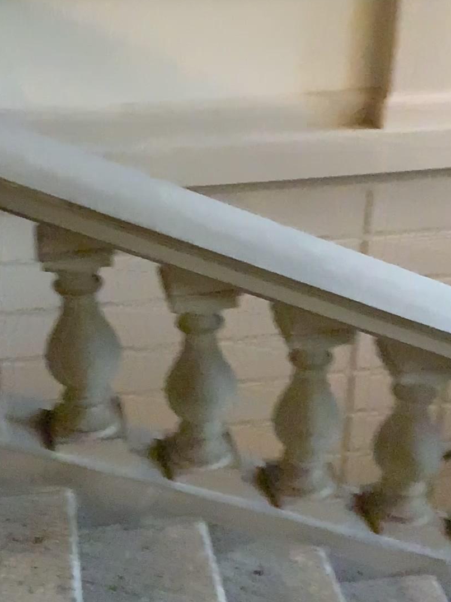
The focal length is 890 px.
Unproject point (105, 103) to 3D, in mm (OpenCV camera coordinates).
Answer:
(-610, -1003, 4470)

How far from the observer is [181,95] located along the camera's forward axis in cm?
454

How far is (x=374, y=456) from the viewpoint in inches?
106

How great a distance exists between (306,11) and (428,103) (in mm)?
821

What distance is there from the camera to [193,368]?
2191 millimetres

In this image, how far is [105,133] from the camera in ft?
14.6

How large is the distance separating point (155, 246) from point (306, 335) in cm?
51

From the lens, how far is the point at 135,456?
2.26 m

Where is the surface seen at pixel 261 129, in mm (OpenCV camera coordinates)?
(184, -896, 4621)

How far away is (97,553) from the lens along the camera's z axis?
7.25ft

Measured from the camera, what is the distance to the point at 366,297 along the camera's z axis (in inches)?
83.0

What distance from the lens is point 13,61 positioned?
169 inches

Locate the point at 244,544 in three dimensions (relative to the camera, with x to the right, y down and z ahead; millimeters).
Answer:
(49, 649, 2403)

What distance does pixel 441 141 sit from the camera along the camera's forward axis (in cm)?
472
